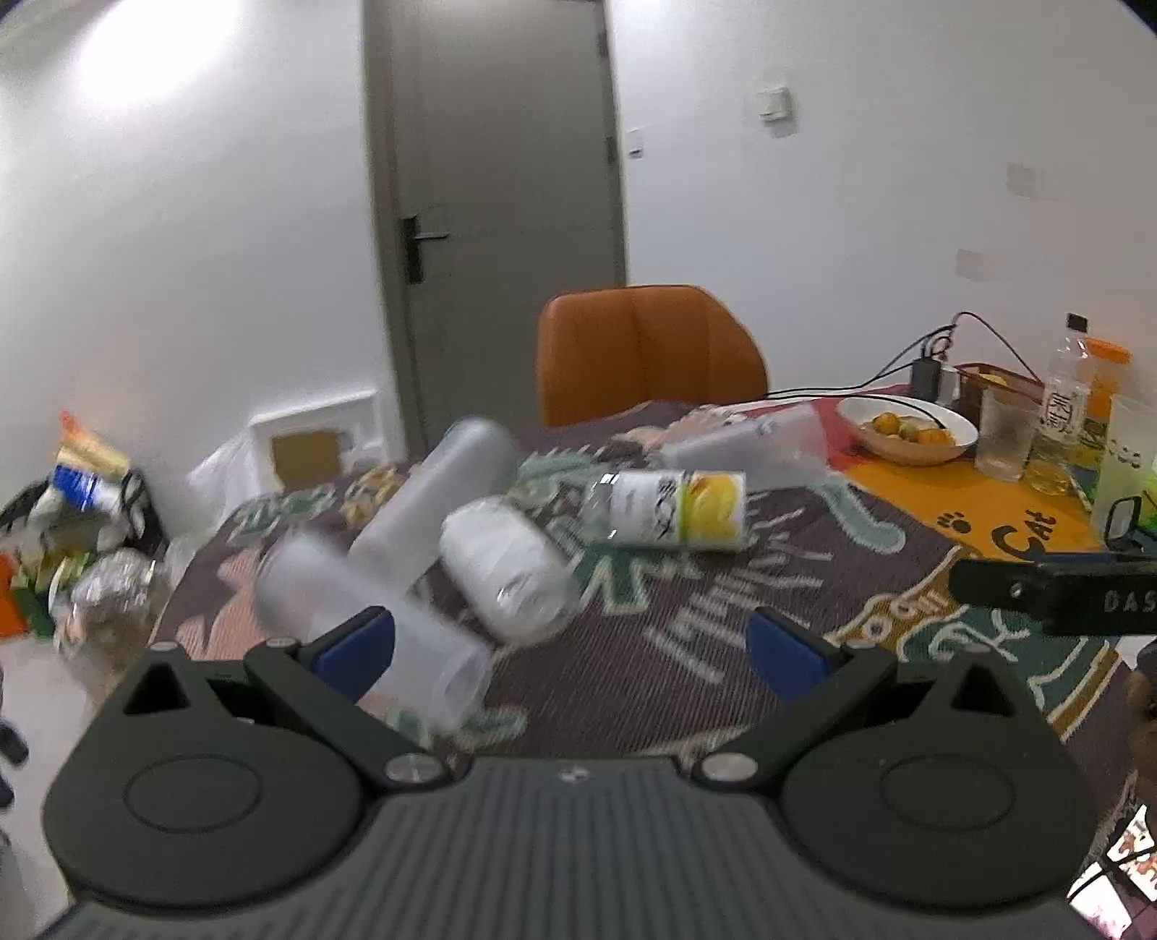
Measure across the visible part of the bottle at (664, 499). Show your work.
Actual span ≈ 6.0 cm
Edge pixels: (663, 547), (665, 470)
Span in the image = √((665 − 663)² + (547 − 470)²) = 77 px
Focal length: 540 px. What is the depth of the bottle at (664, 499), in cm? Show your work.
Depth = focal length × actual span ÷ span in the image = 540 × 6.0 ÷ 77 = 42.1 cm
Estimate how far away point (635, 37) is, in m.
1.35
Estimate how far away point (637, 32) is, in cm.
133.3
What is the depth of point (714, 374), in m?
1.01
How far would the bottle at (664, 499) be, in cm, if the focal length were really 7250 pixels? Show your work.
Depth = focal length × actual span ÷ span in the image = 7250 × 6.0 ÷ 77 = 564.9 cm
